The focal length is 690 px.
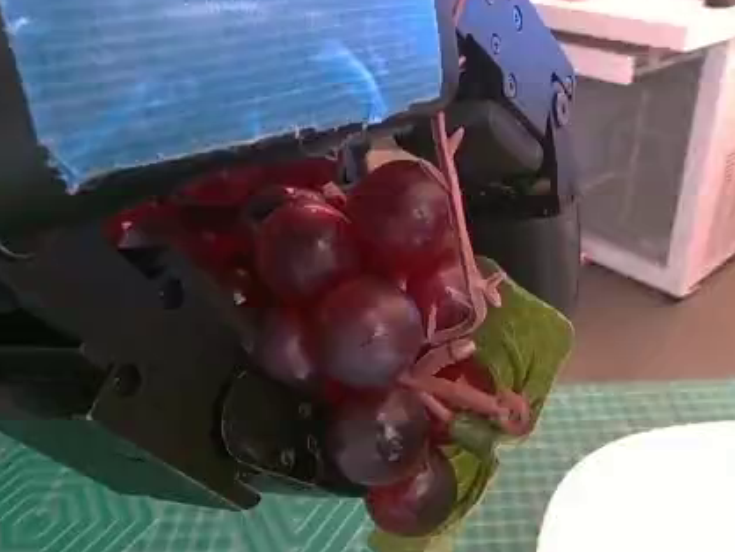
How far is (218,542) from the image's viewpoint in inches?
13.16

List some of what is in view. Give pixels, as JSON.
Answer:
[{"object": "green leaf", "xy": [519, 340]}]

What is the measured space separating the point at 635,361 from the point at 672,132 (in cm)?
58.0

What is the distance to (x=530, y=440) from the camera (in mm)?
383

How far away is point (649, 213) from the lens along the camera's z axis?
70.55 inches

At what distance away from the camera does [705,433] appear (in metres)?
0.299

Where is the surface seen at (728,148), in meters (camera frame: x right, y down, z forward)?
(0.927, -0.327, 1.671)

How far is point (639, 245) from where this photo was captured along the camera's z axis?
6.078 ft

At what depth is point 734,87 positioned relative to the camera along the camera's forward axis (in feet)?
5.056

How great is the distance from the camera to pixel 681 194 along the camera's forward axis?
1695mm

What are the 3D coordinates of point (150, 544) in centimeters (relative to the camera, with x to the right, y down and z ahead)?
(-10.0, 12.5, 33.6)

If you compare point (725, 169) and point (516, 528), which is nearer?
point (516, 528)

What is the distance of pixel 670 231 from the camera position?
1760 millimetres

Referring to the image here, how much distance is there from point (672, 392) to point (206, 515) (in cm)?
27.5

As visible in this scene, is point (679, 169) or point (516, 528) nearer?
point (516, 528)

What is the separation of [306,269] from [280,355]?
0.012 meters

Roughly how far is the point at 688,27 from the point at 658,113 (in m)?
0.419
